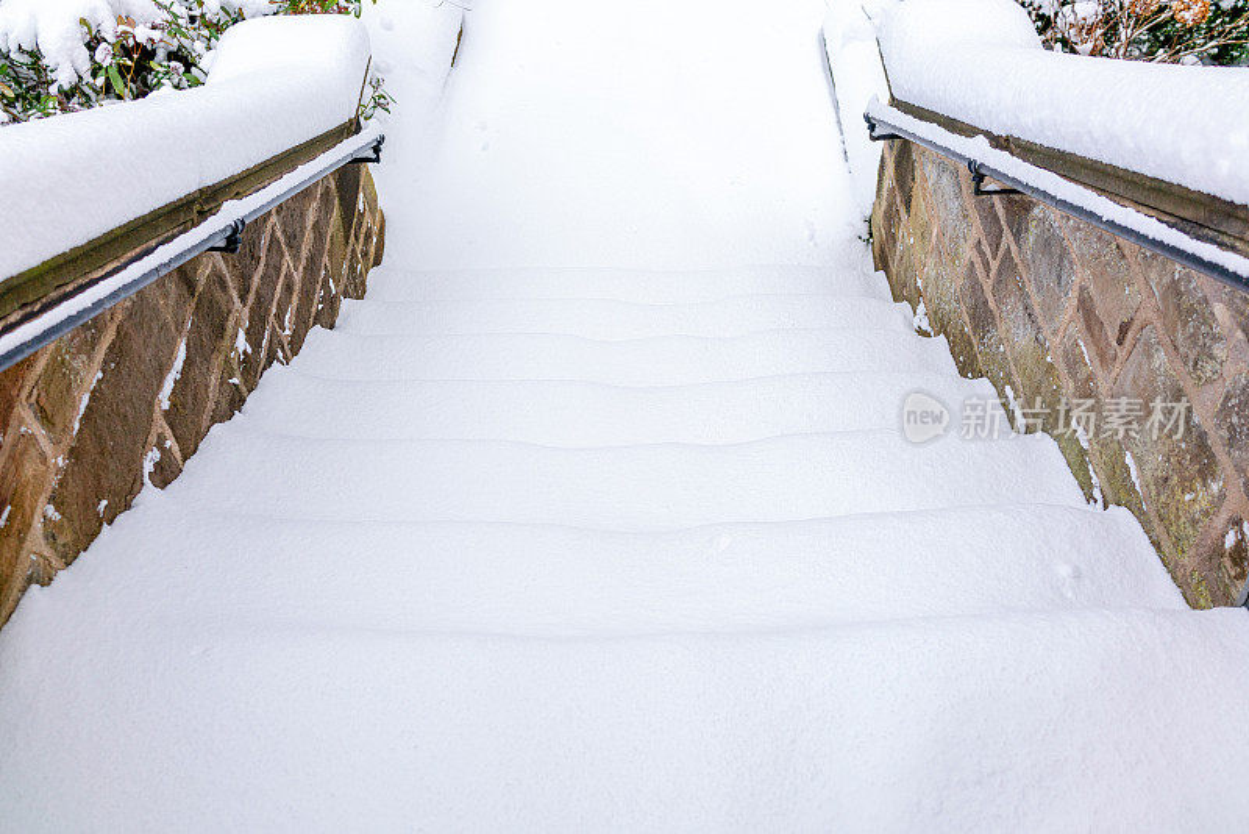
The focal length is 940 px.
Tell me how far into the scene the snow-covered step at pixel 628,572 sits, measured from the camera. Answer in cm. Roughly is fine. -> It's roughly 174 cm from the lens.
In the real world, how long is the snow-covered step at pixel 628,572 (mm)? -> It comes to about 1950 mm.
